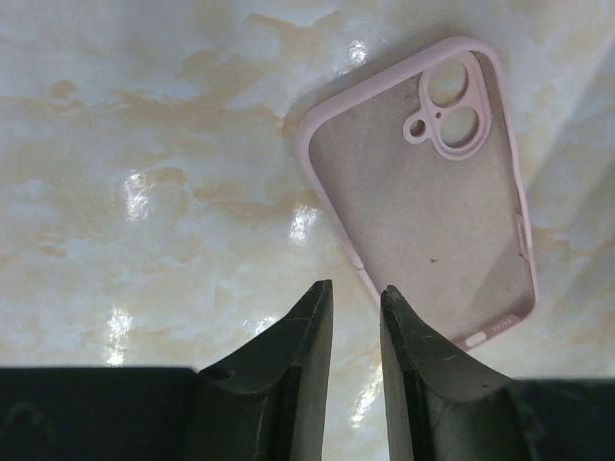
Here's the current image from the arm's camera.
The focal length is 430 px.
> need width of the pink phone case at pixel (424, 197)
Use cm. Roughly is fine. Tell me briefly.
The breadth of the pink phone case at pixel (424, 197) is about 8 cm.
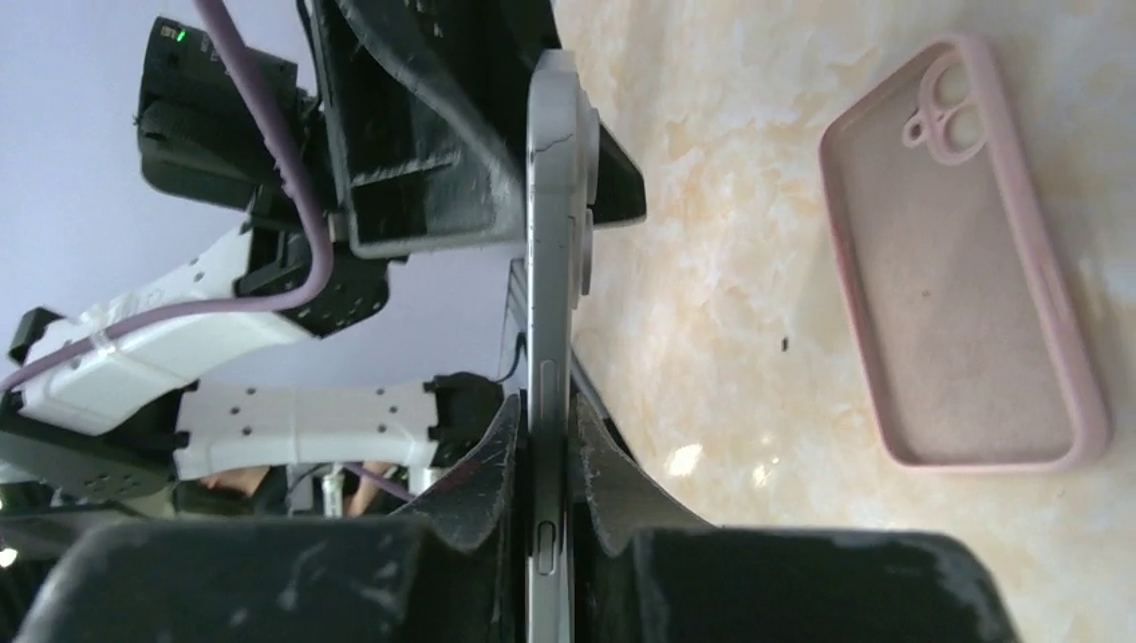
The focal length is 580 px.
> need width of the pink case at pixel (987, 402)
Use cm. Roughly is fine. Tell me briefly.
The breadth of the pink case at pixel (987, 402) is about 8 cm.
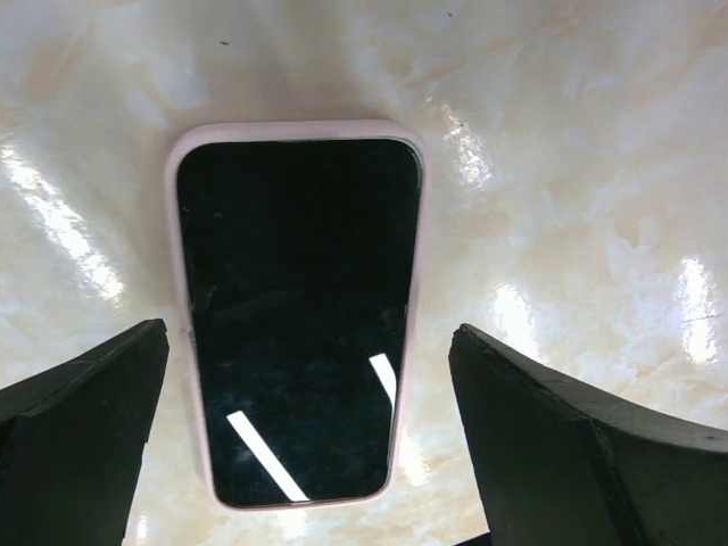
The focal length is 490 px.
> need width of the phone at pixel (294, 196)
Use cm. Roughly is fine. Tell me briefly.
The breadth of the phone at pixel (294, 196) is about 7 cm.
